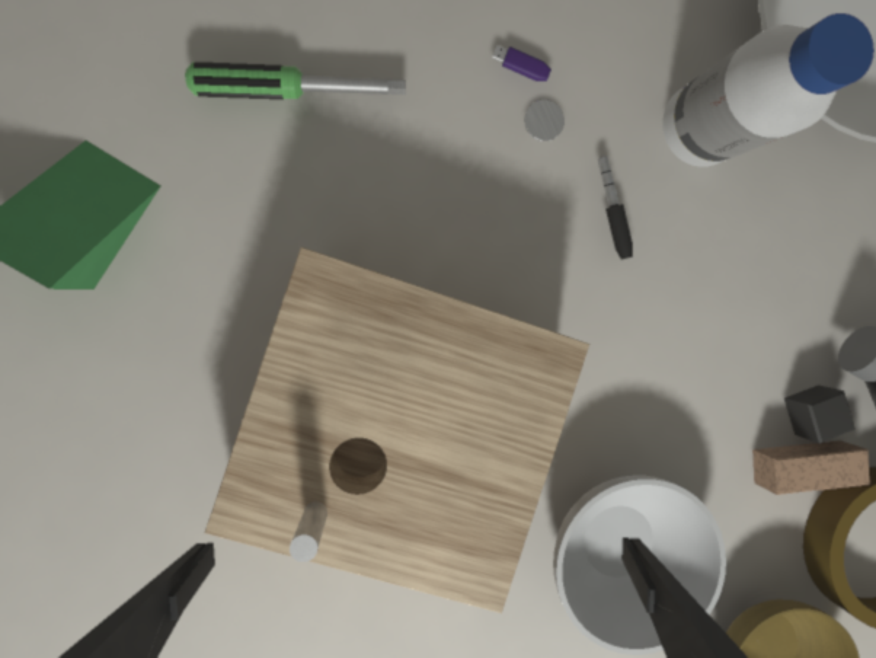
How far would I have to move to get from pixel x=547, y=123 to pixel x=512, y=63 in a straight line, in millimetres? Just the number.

39

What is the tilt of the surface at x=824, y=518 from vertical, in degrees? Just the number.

0

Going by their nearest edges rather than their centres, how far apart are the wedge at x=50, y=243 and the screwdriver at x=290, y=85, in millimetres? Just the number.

52

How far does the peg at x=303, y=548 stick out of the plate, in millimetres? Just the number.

40

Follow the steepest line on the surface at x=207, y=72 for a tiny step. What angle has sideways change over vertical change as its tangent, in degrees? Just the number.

82

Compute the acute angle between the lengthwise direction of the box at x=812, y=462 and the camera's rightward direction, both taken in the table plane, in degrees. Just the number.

4

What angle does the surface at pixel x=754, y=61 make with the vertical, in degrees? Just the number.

28

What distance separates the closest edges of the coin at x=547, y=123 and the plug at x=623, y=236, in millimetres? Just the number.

27

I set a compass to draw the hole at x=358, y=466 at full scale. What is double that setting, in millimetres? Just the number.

28

